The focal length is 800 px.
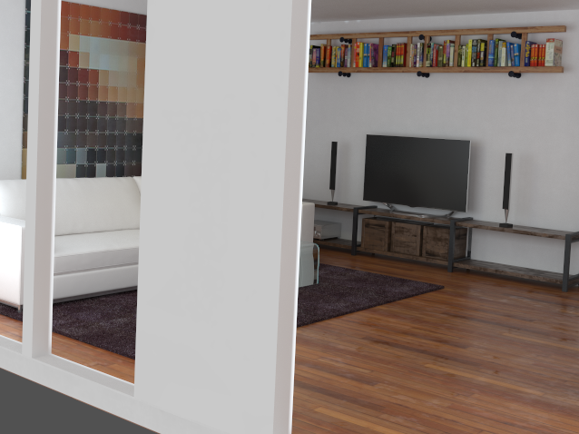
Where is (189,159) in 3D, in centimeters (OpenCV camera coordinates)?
(-40, -23, 321)

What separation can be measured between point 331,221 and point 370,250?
2.90 ft

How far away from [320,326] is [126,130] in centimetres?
323

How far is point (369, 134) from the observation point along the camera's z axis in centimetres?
842

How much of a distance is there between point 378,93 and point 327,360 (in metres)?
4.44

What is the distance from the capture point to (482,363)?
4759mm

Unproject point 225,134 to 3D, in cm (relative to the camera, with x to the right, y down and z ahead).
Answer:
(-24, -31, 307)

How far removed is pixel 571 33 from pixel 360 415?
15.6 ft

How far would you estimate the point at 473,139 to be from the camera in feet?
25.8

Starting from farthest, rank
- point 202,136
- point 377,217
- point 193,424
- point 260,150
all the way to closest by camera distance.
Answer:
point 377,217
point 193,424
point 202,136
point 260,150

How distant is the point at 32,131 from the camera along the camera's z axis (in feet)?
12.9

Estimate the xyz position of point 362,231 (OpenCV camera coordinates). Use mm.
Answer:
(763, 146, 8386)

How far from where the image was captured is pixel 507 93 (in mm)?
7577

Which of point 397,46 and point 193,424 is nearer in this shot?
point 193,424

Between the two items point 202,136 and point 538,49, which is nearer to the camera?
point 202,136

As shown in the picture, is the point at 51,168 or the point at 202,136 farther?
the point at 51,168

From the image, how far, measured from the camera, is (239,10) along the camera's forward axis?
2.99 meters

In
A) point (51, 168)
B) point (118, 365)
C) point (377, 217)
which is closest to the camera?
point (51, 168)

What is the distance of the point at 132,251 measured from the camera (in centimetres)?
612

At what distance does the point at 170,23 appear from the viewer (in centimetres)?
324

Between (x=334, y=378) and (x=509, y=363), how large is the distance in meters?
1.13

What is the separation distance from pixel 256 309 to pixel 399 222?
525 cm

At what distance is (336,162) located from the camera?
28.5ft
